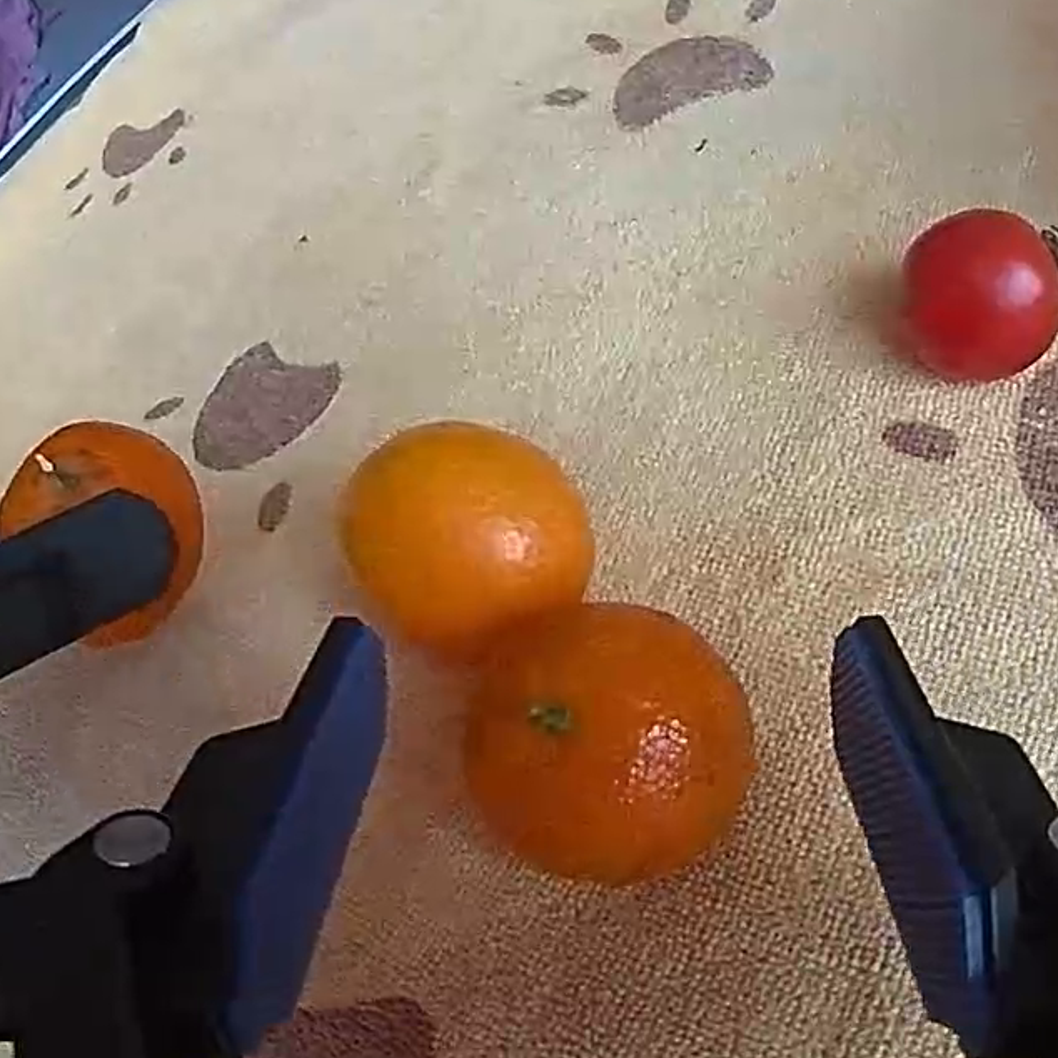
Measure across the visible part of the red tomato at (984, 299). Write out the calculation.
Real size ≈ 2.8 cm
Edge pixels: (982, 210), (987, 379)
Size in pixels = √((987 - 982)² + (379 - 210)²) = 169 px
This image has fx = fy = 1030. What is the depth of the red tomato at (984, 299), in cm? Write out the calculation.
Depth = focal length × real size / size in pixels = 1030 × 2.8 / 169 = 17.1 cm
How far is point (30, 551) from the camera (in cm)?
13.4
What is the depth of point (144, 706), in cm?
18.5
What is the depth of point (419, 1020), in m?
0.126
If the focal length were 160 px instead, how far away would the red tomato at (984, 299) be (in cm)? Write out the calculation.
Depth = focal length × real size / size in pixels = 160 × 2.8 / 169 = 2.7 cm
